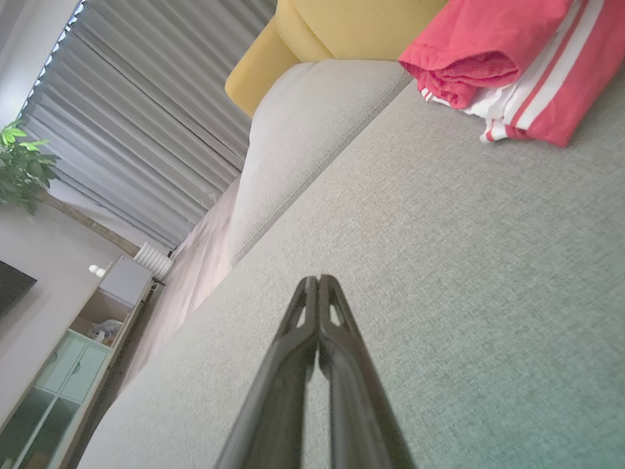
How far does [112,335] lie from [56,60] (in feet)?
8.85

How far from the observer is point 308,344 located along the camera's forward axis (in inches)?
3.02

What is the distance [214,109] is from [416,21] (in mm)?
3287

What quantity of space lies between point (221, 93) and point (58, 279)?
91.41 inches

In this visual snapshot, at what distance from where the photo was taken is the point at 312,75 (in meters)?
1.22

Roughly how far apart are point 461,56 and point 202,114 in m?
3.71

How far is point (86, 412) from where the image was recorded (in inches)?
71.34

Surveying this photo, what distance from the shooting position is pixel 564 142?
16.4 cm

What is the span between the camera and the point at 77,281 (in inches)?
109.45

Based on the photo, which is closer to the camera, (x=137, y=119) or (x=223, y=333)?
(x=223, y=333)

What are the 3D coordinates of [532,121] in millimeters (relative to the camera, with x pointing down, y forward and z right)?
(-60, 172, 117)

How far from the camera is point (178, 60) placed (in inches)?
127.68

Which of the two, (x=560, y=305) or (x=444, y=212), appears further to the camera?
(x=444, y=212)

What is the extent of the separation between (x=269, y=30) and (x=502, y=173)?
2749mm

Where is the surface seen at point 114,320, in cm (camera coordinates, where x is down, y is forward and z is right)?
(71.4, 261.9, -165.5)

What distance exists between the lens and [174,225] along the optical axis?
399.5cm

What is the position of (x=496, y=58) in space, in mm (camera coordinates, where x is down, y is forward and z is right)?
(-103, 193, 108)

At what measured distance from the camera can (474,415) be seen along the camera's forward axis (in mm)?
125

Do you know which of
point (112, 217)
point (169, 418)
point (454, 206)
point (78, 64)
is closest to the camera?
point (454, 206)

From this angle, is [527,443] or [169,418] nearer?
[527,443]

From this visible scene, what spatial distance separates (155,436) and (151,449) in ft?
0.04

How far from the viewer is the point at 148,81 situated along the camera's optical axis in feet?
10.81

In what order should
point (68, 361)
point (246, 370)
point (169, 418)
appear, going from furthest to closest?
point (68, 361)
point (169, 418)
point (246, 370)
